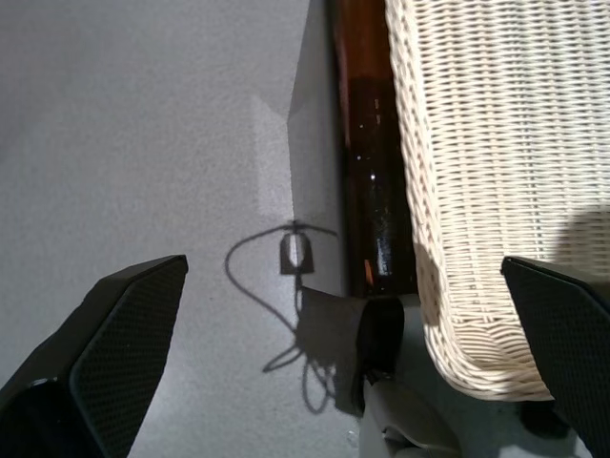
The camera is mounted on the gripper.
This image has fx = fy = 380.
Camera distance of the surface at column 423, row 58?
27.2 centimetres
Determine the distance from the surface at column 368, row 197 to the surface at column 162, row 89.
54.7 centimetres
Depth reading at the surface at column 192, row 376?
62.2 centimetres
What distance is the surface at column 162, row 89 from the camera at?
65.8 centimetres
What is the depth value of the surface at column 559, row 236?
27.2 centimetres
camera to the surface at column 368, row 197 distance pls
25.8 centimetres
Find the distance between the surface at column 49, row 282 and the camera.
64.4 centimetres
